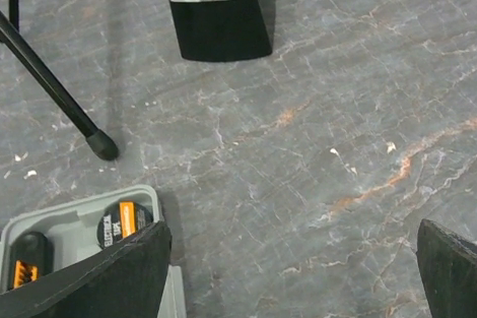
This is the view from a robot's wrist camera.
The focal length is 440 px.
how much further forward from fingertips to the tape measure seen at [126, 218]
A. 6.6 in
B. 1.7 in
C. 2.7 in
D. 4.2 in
D
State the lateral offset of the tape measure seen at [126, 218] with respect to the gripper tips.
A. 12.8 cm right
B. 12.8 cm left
B
